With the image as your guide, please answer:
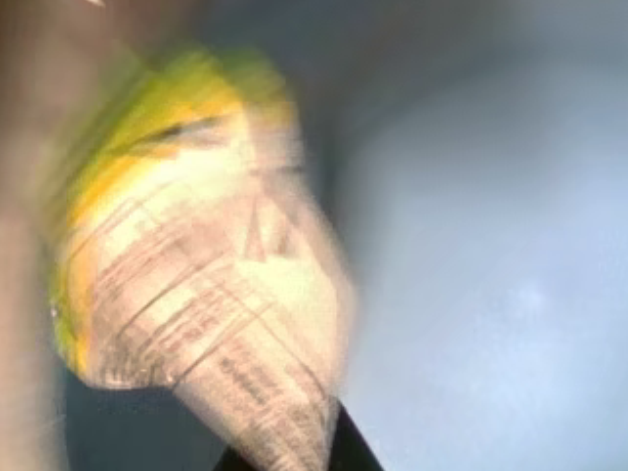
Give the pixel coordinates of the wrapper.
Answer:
(198,270)

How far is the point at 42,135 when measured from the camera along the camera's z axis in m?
0.133

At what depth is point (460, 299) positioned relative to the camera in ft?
0.524

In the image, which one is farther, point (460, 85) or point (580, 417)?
point (580, 417)

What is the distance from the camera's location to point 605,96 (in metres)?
0.145

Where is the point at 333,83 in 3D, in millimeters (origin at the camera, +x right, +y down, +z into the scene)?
(4, -33, 138)

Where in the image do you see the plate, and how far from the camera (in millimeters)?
[599, 245], 160 millimeters

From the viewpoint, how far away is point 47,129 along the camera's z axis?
133 millimetres

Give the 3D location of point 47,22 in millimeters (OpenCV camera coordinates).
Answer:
(-54, -43, 124)

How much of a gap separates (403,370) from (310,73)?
0.079m

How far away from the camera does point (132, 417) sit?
0.524 feet

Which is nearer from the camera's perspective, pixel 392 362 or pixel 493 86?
pixel 493 86

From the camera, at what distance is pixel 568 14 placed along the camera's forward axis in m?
0.137

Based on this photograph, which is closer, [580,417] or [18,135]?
[18,135]

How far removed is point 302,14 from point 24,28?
0.057 meters

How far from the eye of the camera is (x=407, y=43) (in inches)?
5.36

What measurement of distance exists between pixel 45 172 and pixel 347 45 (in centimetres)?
7.1

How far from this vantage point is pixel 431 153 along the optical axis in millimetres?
146
